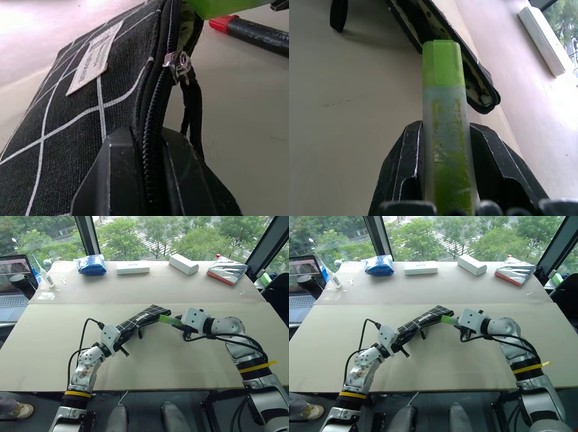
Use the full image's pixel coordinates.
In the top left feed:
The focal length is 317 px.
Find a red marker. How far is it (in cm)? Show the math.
Pixel: (272, 42)
Edges: (264, 48), (271, 27)
Apparent size = sqrt((271 - 264)**2 + (48 - 27)**2) = 22 px
Actual size ~ 1.8 cm
Depth = focal length * actual size / apparent size = 317 * 1.8 / 22 = 25.9 cm
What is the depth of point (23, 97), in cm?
24.1
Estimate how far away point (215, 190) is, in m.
0.07
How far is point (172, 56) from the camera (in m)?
0.10
